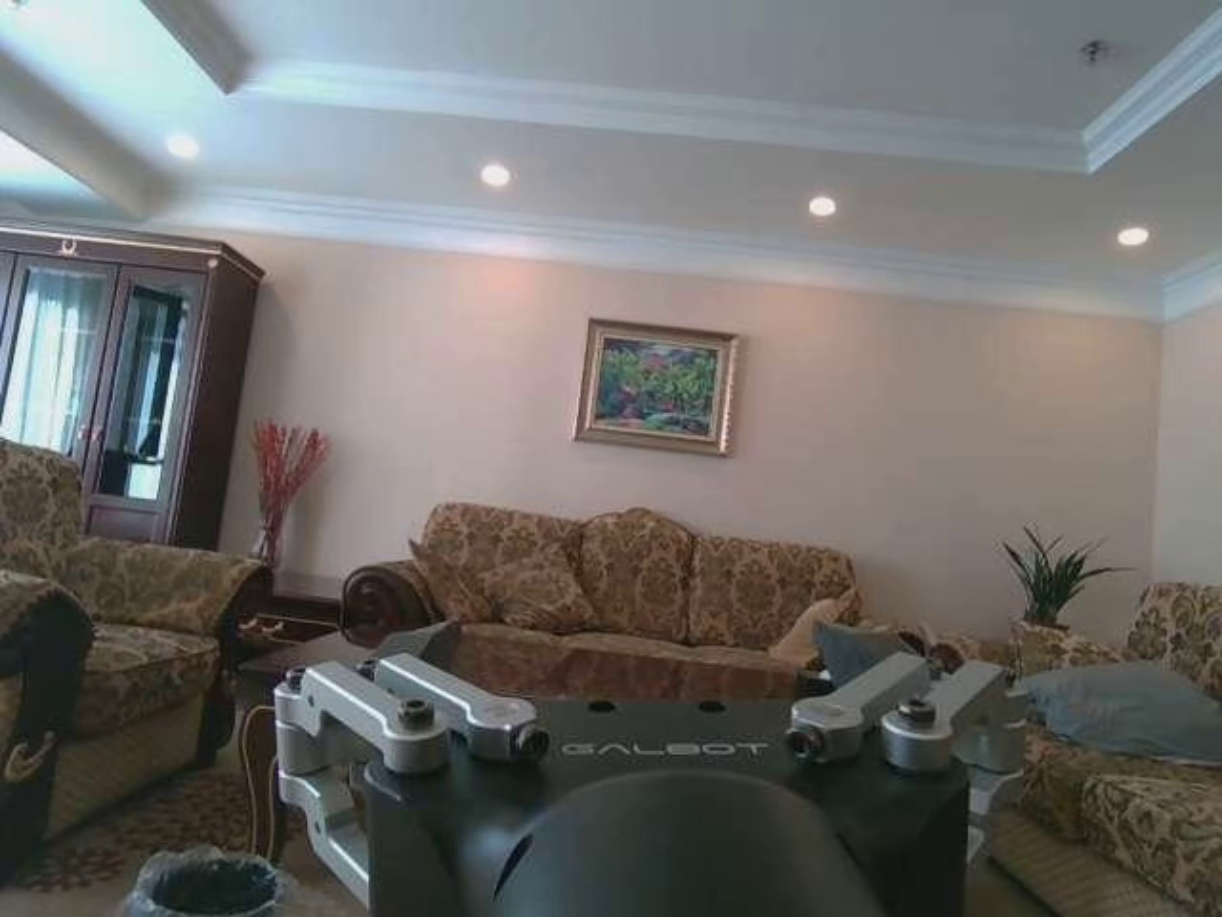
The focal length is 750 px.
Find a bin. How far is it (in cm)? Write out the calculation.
Location: (205, 881)
Endpoints: (134, 881), (277, 881)
Size in pixels = 277 - 134 = 143 px
True size ~ 21.3 cm
Depth = focal length * true size / size in pixels = 750 * 21.3 / 143 = 111.7 cm
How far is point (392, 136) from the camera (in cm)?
324.3
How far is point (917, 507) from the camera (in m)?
3.752
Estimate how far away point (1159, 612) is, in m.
2.474
